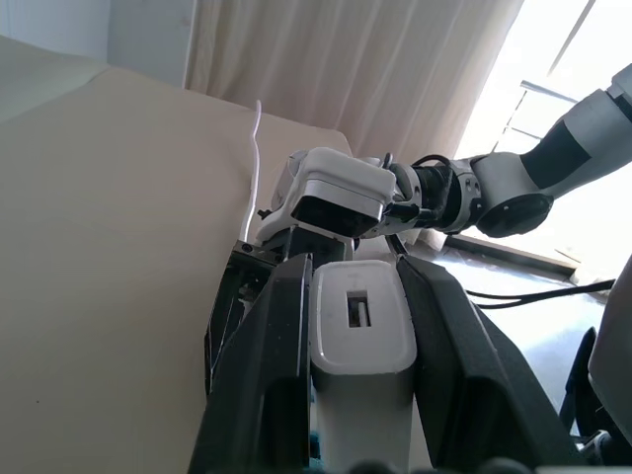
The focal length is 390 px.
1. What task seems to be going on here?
Two robot arms seem to be working together, with one gripping a small object near the other.
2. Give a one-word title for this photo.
Robotics
3. Which has the larger depth value, the surface at x=263, y=19 or the white charger located at x=362, y=342?
surface at x=263, y=19
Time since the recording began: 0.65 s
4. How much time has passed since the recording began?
0.65 seconds
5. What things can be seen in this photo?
A white block with a slot between dark gripper fingers, another robot arm, a thin pale cable, black cables, a beige surface and a curtain.
